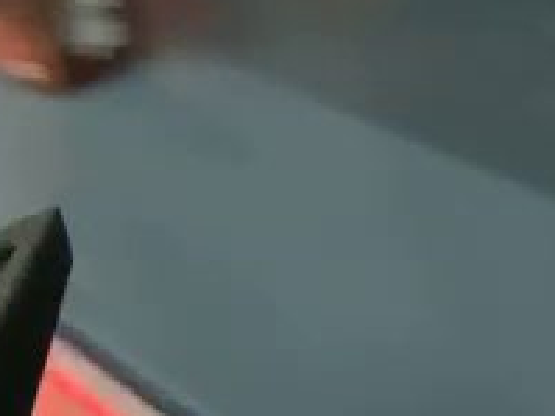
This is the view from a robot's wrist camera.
* **measured distance pixel 255,336 to the shelf board at 534,411 (centimeters):** 8
* **pixel 255,336 z distance from camera (centimeters):** 25
* **farther-by pixel 525,76 vs pixel 548,395 (centimeters):** 12
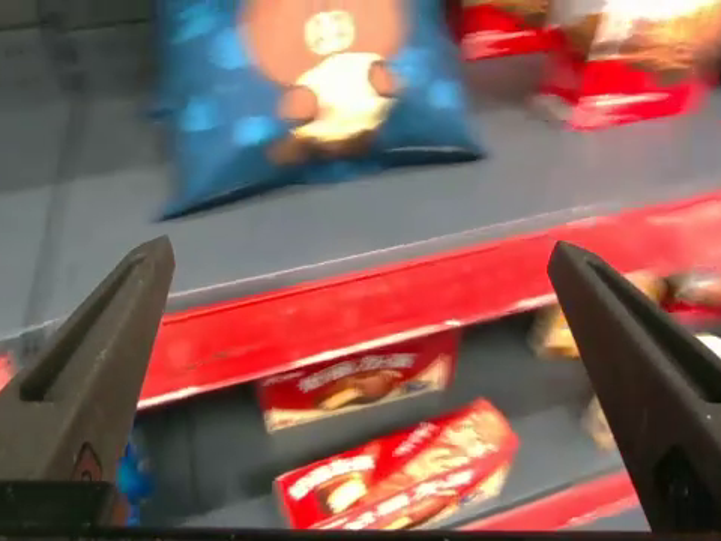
* **measured distance the blue bag at 302,90 to pixel 658,134 (centimeters):** 26
* **the blue bag at 302,90 z distance from camera (centimeters):** 26
* **farther-by pixel 588,50 vs pixel 286,286 (centimeters):** 9
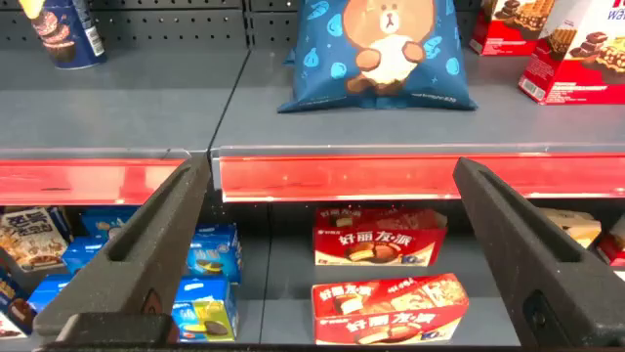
* **measured distance pixel 323,119 to the straight black base bar at 107,323 (centimeters):** 29
* **the straight black base bar at 107,323 z distance from camera (centimeters):** 6
* **farther-by pixel 545,138 vs pixel 187,178 (centimeters):** 19
